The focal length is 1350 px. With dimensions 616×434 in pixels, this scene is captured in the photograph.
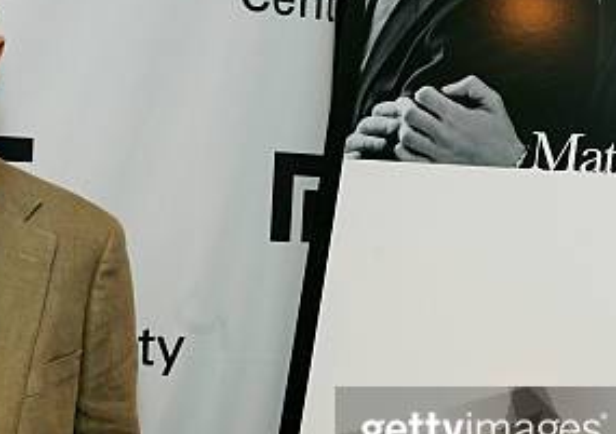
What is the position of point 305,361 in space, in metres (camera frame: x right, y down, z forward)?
(0.00, 0.23, 2.15)

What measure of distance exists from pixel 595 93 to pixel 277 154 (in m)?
0.67

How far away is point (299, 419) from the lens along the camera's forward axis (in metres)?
2.14

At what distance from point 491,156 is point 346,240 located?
267mm

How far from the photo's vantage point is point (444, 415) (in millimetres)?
2012

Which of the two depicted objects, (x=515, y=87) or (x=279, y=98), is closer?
(x=515, y=87)

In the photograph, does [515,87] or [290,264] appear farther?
[290,264]

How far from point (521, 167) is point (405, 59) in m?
0.28

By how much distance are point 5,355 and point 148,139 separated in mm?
682

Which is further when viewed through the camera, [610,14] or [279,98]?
[279,98]

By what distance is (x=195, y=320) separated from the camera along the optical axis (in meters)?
2.39

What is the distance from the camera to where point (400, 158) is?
2.12m

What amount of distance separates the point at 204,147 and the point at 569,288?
0.74m

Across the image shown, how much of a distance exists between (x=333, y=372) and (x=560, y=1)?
2.14 ft

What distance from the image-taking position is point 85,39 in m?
2.27

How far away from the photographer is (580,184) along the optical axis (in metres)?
1.96

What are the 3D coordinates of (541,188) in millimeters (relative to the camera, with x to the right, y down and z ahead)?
(336, -40, 1988)

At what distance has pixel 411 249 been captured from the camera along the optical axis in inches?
81.9

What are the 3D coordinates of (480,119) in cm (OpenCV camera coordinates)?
(26, -14, 206)

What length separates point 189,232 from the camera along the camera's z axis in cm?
237

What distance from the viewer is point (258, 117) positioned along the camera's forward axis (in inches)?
95.8
